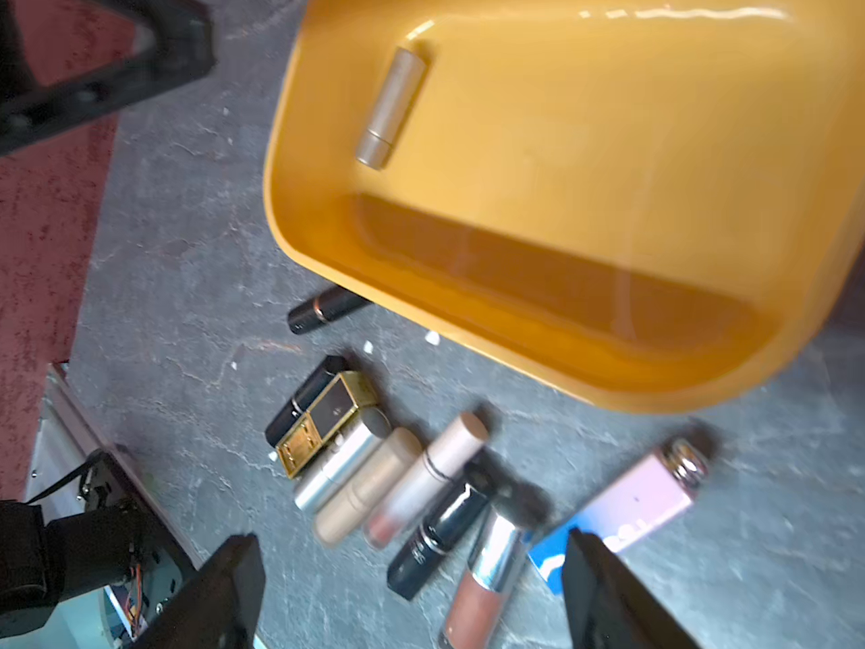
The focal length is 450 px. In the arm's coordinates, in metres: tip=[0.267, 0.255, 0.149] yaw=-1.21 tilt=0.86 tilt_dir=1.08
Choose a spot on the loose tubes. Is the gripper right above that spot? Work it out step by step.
Loose tubes: pixel (370, 483)
Spot straight below the gripper: (597, 464)
Error right in the image ≈ -0.118 m
Error up in the image ≈ -0.021 m
Image right, in the arm's axes = (cos(yaw), sin(yaw)) = (cos(-1.21), sin(-1.21)) = (0.353, -0.936)
Image up, in the arm's axes = (-sin(yaw), cos(yaw)) = (0.936, 0.353)
Move = error right × image right + error up × image up = -0.118 × (0.353, -0.936) + (-0.021) × (0.936, 0.353) = (-0.061, 0.103) m
Target = tip + move = (0.267, 0.255) + (-0.061, 0.103) = (0.206, 0.358) m
Length of the move = √((-0.061)² + 0.103²) = 0.120 m
Lined up (within 0.02 m)? 0.120 ≥ 0.02, so no
